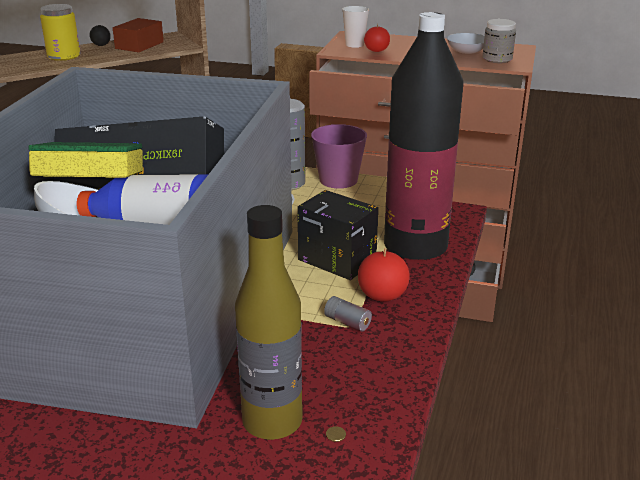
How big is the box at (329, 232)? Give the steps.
Actual size ≈ 10.7 cm
Opposite edges: (298, 222), (376, 247)
Apparent size = √((376 − 298)² + (247 − 222)²) = 82 px
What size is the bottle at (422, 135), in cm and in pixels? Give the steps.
Actual size ≈ 31.5 cm
Opposite edges: (411, 258), (434, 12)
Apparent size = √((434 − 411)² + (258 − 12)²) = 247 px
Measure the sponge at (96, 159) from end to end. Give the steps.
Actual size ≈ 12.1 cm
Opposite edges: (29, 158), (142, 160)
Apparent size = √((142 − 29)² + (160 − 158)²) = 113 px
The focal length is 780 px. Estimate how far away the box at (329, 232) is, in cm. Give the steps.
Distance from the camera = focal length × actual size ÷ apparent size = 780 × 10.7 ÷ 82 = 101.8 cm
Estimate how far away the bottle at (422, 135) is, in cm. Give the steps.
Distance from the camera = focal length × actual size ÷ apparent size = 780 × 31.5 ÷ 247 = 99.5 cm
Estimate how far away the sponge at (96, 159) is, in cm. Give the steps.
Distance from the camera = focal length × actual size ÷ apparent size = 780 × 12.1 ÷ 113 = 83.5 cm
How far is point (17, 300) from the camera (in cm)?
72.8
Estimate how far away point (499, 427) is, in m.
1.870
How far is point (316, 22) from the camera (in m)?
4.144
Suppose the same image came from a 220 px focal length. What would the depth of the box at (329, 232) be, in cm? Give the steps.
Distance from the camera = focal length × actual size ÷ apparent size = 220 × 10.7 ÷ 82 = 28.7 cm
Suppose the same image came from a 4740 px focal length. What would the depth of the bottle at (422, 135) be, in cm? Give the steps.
Distance from the camera = focal length × actual size ÷ apparent size = 4740 × 31.5 ÷ 247 = 604.5 cm
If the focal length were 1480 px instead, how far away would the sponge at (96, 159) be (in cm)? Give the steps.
Distance from the camera = focal length × actual size ÷ apparent size = 1480 × 12.1 ÷ 113 = 158.5 cm
